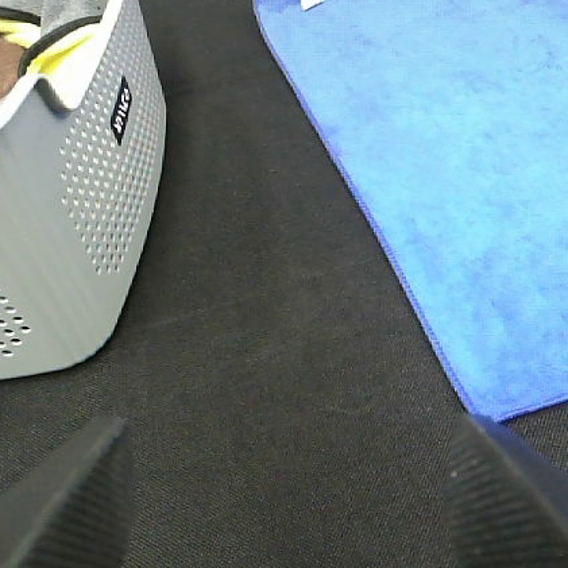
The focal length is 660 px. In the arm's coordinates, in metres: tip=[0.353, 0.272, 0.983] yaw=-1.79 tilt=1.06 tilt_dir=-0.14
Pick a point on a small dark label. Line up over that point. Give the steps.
Small dark label: at (122, 108)
Where the gripper would land: below the picture
Gap right in the picture ≈ -0.135 m
Gap up in the picture ≈ 0.349 m
Picture right, in the arm's axes = (cos(yaw), sin(yaw)) = (cos(-1.79), sin(-1.79)) = (-0.217, -0.976)
Picture up, in the arm's axes = (-sin(yaw), cos(yaw)) = (0.976, -0.217)
Move = gap right · picture right + gap up · picture up = -0.135 · (-0.217, -0.976) + 0.349 · (0.976, -0.217) = (0.370, 0.056) m
New position = tip + move = (0.353, 0.272) + (0.370, 0.056) = (0.723, 0.328) m
Distance to move = √(0.370² + 0.056²) = 0.374 m
Lined up already (within 0.02 m)? 0.374 ≥ 0.02, so no
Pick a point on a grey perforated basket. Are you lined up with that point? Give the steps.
Grey perforated basket: at (62, 238)
Where the gripper would land: below the picture
Gap right in the picture ≈ -0.146 m
Gap up in the picture ≈ 0.214 m
Picture right, in the arm's axes = (cos(yaw), sin(yaw)) = (cos(-1.79), sin(-1.79)) = (-0.217, -0.976)
Picture up, in the arm's axes = (-sin(yaw), cos(yaw)) = (0.976, -0.217)
Move = gap right · picture right + gap up · picture up = -0.146 · (-0.217, -0.976) + 0.214 · (0.976, -0.217) = (0.241, 0.096) m
New position = tip + move = (0.353, 0.272) + (0.241, 0.096) = (0.594, 0.368) m
Distance to move = √(0.241² + 0.096²) = 0.259 m
Lined up (within 0.02 m)? 0.259 ≥ 0.02, so no
